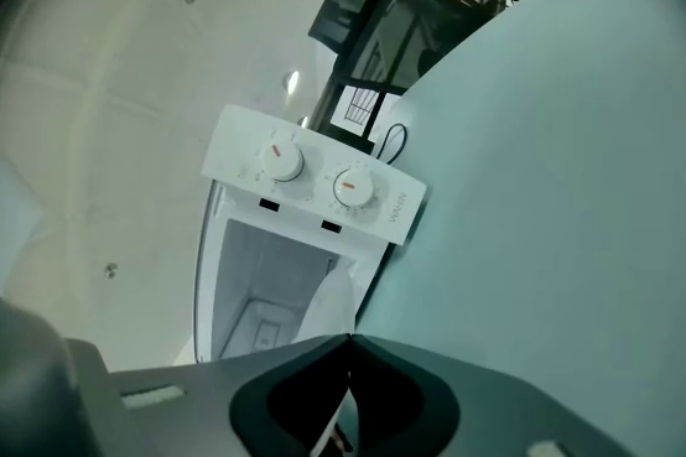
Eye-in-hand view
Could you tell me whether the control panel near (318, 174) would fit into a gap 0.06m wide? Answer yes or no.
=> No
